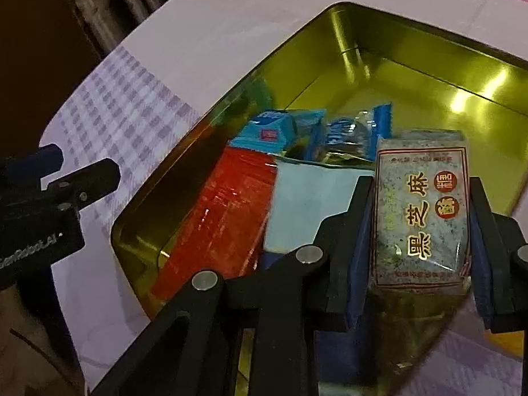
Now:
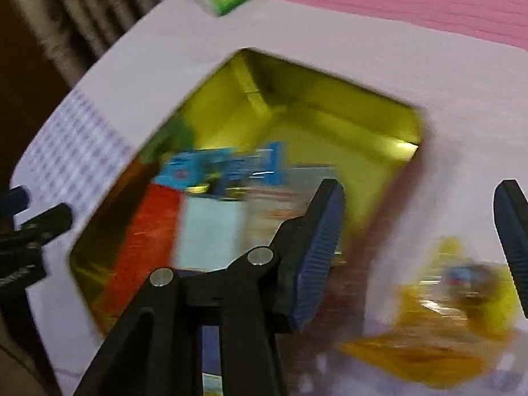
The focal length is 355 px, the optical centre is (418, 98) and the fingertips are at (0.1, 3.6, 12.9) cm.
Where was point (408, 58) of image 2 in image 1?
[511, 29]
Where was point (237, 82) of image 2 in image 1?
[334, 38]
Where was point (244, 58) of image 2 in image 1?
[342, 13]
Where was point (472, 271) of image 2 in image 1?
out of view
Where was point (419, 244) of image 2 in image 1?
out of view
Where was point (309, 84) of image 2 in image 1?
[412, 44]
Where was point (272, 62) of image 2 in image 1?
[376, 17]
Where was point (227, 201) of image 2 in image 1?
[326, 167]
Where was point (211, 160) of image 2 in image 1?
[302, 122]
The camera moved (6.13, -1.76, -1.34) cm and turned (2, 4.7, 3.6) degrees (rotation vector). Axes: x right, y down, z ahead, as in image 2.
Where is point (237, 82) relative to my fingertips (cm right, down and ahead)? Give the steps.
Match in image 1: (334, 38)
Lens distortion: too large to triangulate
Depth by eye ≈ 27.5 cm
Right of the camera ≈ -15.5 cm
Down from the camera ≈ -1.3 cm
From the fingertips = (right, down, depth) - fingertips = (-15.5, -1.3, 27.5) - (0.1, 3.6, 12.9) = (-15.6, -4.9, 14.6) cm
Would the fingertips close on that exact spot? no
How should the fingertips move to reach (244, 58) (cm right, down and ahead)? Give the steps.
Match in image 1: (342, 13)
Lens distortion: too large to triangulate
Depth by eye ≈ 27.0 cm
Right of the camera ≈ -14.6 cm
Down from the camera ≈ -3.3 cm
From the fingertips = (right, down, depth) - fingertips = (-14.6, -3.3, 27.0) - (0.1, 3.6, 12.9) = (-14.7, -6.9, 14.1) cm
Would the fingertips close on that exact spot? no
